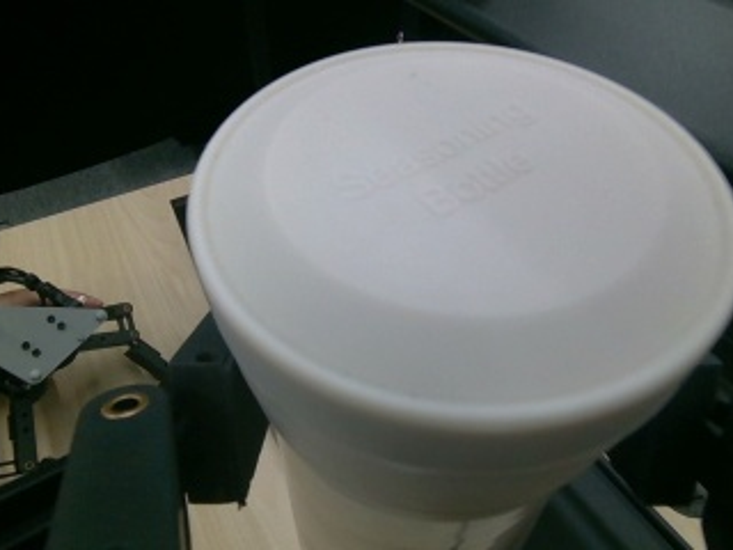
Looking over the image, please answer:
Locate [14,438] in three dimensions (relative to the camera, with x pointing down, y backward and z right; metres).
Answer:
(0.109, -0.334, -0.234)

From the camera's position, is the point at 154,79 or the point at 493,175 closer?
the point at 493,175

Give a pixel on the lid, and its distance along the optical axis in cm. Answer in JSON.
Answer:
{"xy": [468, 218], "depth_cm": 6.1}

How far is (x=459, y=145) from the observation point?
68 millimetres

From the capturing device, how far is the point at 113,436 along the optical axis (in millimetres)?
62

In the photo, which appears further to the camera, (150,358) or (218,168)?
(150,358)

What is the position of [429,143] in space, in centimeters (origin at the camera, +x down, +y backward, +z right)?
(-1.8, -6.8, 0.9)

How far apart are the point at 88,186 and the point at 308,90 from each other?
164.2 centimetres

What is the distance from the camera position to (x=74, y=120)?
1.294 meters

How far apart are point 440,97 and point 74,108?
1474mm

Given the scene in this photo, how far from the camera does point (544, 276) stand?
0.056 metres

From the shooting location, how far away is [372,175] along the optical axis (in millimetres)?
64

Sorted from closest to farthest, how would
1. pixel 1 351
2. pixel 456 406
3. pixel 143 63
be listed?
pixel 456 406
pixel 1 351
pixel 143 63

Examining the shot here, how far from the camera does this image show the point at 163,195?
0.572 meters

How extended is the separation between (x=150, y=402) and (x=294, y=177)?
3.6cm

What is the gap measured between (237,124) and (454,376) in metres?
0.045

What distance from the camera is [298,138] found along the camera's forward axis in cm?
6.8

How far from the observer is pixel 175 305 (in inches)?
18.43
